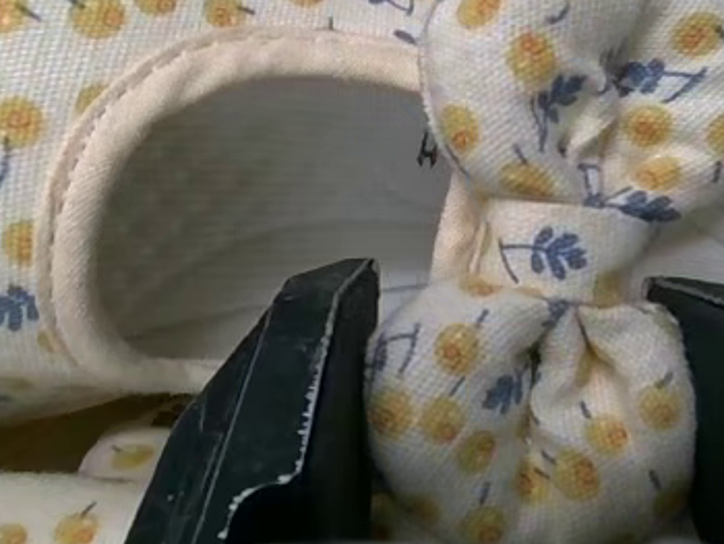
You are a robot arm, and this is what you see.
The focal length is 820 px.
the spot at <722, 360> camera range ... 3.2 in.
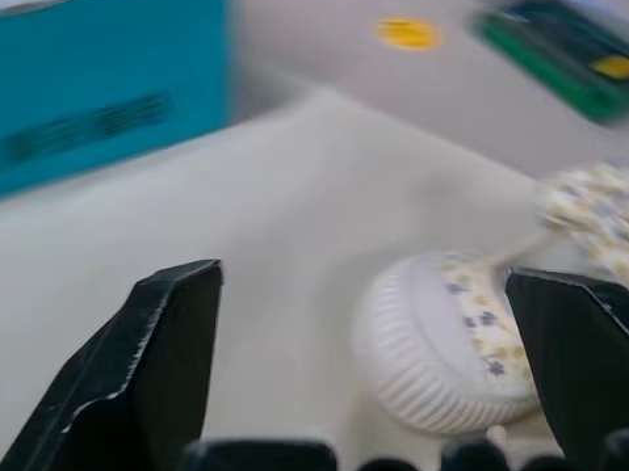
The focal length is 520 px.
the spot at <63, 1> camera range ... 8.1 in.
